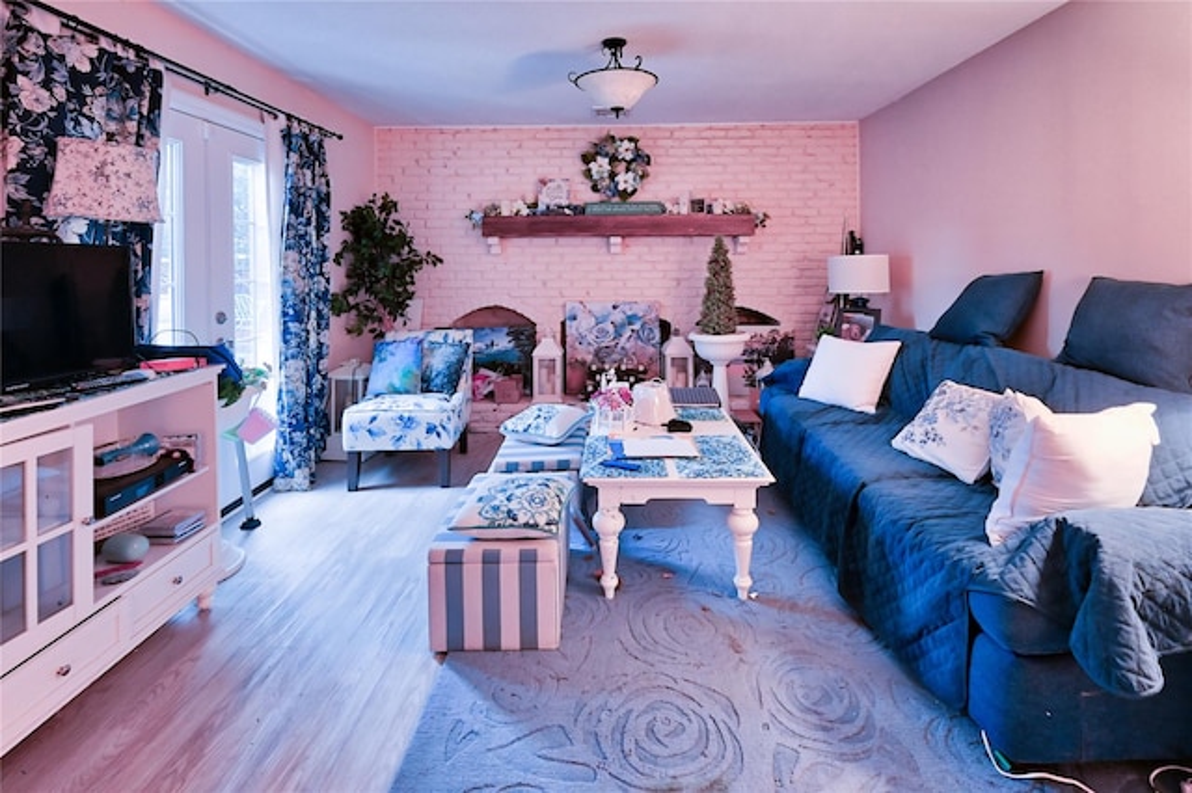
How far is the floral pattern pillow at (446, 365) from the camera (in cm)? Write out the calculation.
Edges: (446, 340), (446, 395)
True size ≈ 34.7 cm
Size in the image = 395 − 340 = 55 px
Focal length ≈ 730 px
Depth = focal length × true size / size in the image = 730 × 34.7 / 55 = 460.6 cm
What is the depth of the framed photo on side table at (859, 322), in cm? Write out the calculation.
Edges: (836, 320), (880, 320)
True size ≈ 31.1 cm
Size in the image = 880 − 836 = 44 px
Depth = focal length × true size / size in the image = 730 × 31.1 / 44 = 516.0 cm
